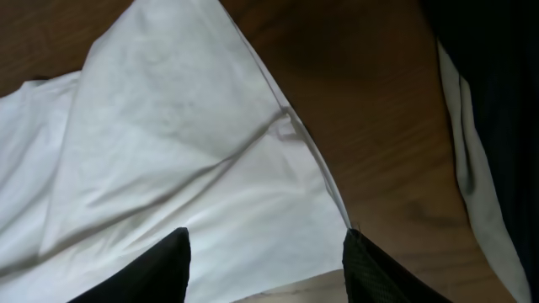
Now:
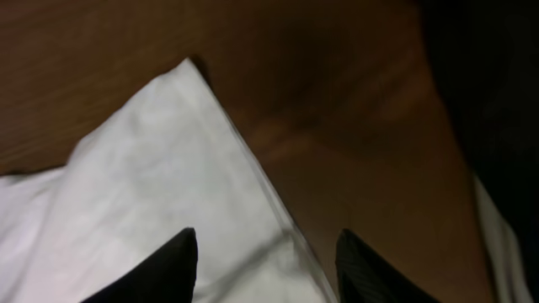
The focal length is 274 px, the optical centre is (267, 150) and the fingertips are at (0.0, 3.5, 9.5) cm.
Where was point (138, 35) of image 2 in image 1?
out of view
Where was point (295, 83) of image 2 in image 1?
out of view
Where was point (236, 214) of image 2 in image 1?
[239, 98]
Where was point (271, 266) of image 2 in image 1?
[271, 137]
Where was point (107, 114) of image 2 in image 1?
[116, 14]
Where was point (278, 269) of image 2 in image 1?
[277, 139]
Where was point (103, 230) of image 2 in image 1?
[122, 120]
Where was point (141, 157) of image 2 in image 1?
[151, 53]
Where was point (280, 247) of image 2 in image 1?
[279, 122]
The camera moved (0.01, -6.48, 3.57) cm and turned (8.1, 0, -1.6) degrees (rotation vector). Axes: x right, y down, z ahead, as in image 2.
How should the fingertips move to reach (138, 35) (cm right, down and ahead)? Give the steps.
Match in image 1: out of view, so can't triangulate
Estimated depth ≈ 24.7 cm
Right of the camera = (x − centre x) × depth ÷ focal length = (138 − 267) × 24.7 ÷ 274 = -11.6 cm
Down from the camera = (y − centre y) × depth ÷ focal length = (35 − 150) × 24.7 ÷ 274 = -10.4 cm
From the fingertips = (right, down, depth) − fingertips = (-11.6, -10.4, 24.7) − (0.0, 3.5, 9.5) = (-11.6, -13.9, 15.2) cm
Is that point where the fingertips would close? no
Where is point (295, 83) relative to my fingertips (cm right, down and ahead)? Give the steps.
Match in image 1: out of view, so can't triangulate
Estimated depth ≈ 22.4 cm
Right of the camera = (x − centre x) × depth ÷ focal length = (295 − 267) × 22.4 ÷ 274 = 2.3 cm
Down from the camera = (y − centre y) × depth ÷ focal length = (83 − 150) × 22.4 ÷ 274 = -5.5 cm
From the fingertips = (right, down, depth) − fingertips = (2.3, -5.5, 22.4) − (0.0, 3.5, 9.5) = (2.3, -9.0, 12.9) cm
Is that point where the fingertips would close? no
